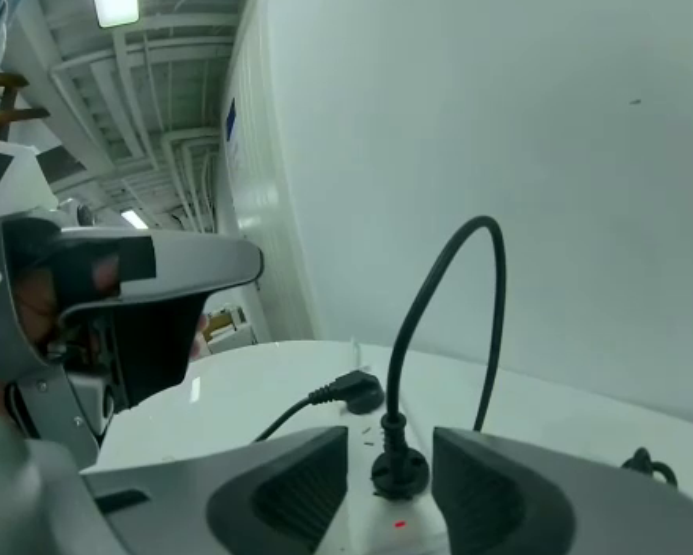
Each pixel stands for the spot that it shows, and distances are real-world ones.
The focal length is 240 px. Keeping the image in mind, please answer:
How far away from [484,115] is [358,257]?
294 mm

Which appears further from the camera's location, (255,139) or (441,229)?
(255,139)

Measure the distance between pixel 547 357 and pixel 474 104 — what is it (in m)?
0.26

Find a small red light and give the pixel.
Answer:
(399,525)

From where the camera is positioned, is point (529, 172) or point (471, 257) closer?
point (529, 172)

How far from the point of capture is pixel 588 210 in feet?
0.42

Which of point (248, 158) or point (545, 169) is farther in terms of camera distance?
point (248, 158)

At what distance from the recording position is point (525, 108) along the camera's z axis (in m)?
0.15

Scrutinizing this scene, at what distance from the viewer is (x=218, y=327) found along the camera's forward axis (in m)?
3.53

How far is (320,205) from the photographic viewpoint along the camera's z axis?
1.667ft

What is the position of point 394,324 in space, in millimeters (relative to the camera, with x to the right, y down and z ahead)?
(79, 77, 385)

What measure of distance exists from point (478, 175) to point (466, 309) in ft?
0.48

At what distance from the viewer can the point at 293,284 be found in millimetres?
805

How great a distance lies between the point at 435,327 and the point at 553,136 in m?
0.25

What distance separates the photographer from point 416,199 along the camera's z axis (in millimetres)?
284

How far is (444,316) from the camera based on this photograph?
0.932ft

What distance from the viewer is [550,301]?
16.7cm

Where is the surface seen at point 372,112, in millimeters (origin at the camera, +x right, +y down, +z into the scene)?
(29, -235, 312)
